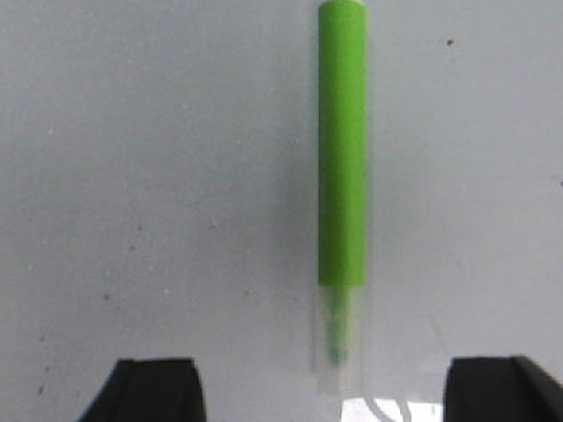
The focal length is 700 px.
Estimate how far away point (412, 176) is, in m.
0.24
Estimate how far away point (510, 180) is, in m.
0.25
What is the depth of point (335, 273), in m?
0.24
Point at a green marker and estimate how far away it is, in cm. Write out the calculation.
Location: (342, 168)
Opposite edges: (317, 179), (367, 179)
Span in pixels = 367 − 317 = 50 px
Actual span ≈ 1.7 cm
Depth = focal length × actual span / span in pixels = 700 × 1.7 / 50 = 23.8 cm
